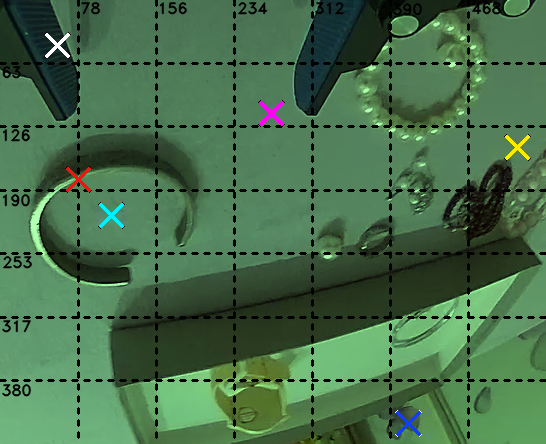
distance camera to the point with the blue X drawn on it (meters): 1.660
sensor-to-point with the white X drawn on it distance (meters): 0.083
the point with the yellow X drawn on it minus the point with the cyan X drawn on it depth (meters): 0.074
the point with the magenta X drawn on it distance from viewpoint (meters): 0.156
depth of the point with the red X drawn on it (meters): 0.134
